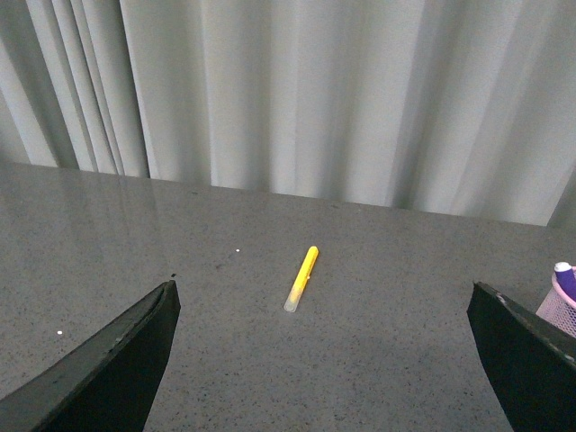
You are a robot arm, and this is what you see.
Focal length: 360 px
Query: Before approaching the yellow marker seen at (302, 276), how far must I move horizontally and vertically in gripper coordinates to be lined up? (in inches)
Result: right: 0.5in, then down: 9.6in
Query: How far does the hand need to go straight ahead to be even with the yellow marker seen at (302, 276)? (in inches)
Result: roughly 12.4in
